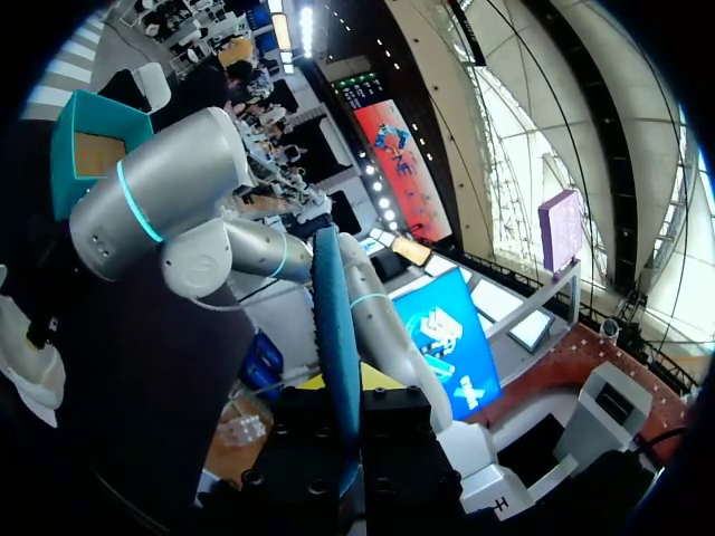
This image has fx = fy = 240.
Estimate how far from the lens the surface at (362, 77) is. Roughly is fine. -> Approx. 5.2 metres.
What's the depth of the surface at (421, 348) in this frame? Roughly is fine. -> Approx. 1.3 metres.
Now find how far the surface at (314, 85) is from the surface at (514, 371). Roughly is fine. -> Approx. 8.3 metres.
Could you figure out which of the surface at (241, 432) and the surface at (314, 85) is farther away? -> The surface at (314, 85).
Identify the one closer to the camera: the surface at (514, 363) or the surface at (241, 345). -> The surface at (241, 345).
